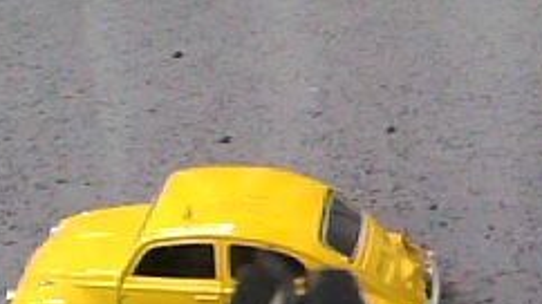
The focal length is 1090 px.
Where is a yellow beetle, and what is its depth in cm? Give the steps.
Location: (131, 278)
Opposite edges: (24, 275), (426, 251)
Size in the image = √((426 − 24)² + (275 − 251)²) = 403 px
Physical size ≈ 10.5 cm
Depth = focal length × physical size ÷ size in the image = 1090 × 10.5 ÷ 403 = 28.4 cm
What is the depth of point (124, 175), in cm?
37.7
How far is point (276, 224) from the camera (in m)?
0.267
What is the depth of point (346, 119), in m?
0.409
